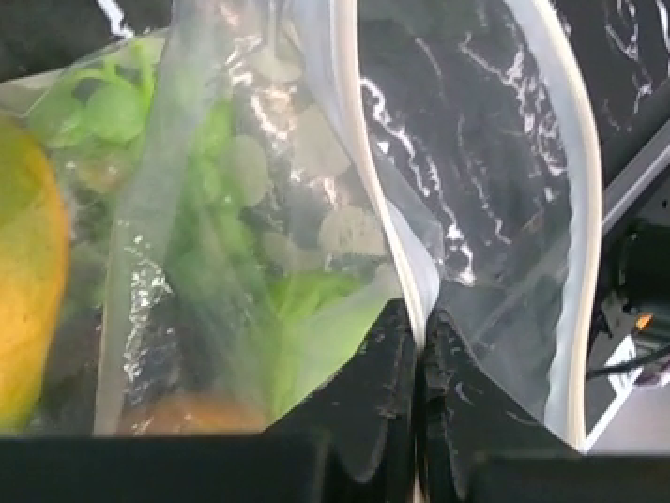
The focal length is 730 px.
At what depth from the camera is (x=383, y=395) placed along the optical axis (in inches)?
3.80

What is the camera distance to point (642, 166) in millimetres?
507

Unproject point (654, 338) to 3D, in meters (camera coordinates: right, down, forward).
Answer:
(0.233, 0.064, 0.511)

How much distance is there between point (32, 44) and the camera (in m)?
0.291

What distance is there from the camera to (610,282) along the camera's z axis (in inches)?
19.03

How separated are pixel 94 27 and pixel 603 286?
1.143 feet

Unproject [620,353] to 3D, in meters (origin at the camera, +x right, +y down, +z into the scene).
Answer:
(0.204, 0.074, 0.503)

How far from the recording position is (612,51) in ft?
1.575

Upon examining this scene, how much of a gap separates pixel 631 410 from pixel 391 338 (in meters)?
0.472

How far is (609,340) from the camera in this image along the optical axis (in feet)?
1.607

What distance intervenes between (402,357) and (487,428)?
2.9 cm

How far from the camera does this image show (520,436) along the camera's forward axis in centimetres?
8.2

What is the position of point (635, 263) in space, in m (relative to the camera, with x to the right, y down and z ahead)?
(0.204, 0.009, 0.478)

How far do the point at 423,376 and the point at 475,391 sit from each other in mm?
14

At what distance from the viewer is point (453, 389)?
99mm

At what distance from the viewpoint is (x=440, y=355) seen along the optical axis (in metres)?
0.113
